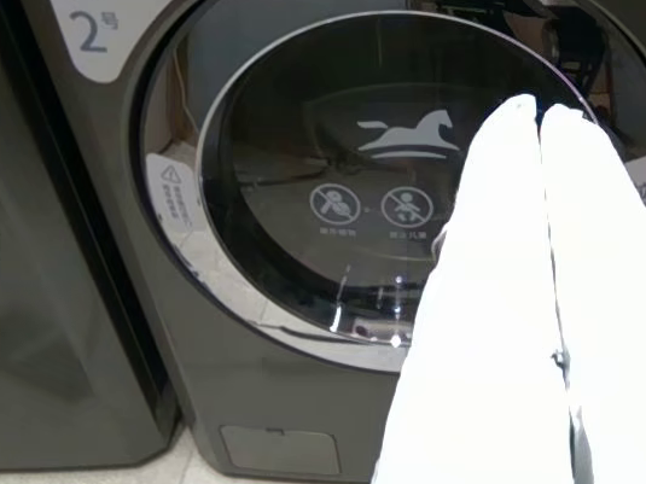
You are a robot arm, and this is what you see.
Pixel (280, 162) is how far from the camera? ~32.1 inches.
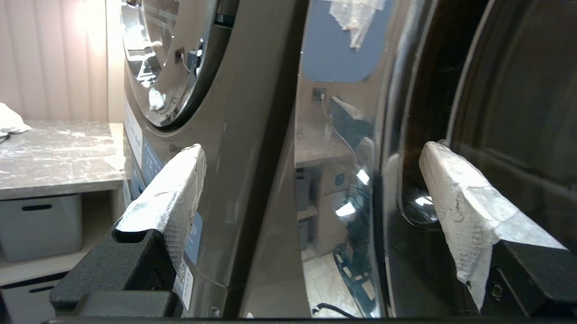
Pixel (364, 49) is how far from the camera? ~6.8 inches.
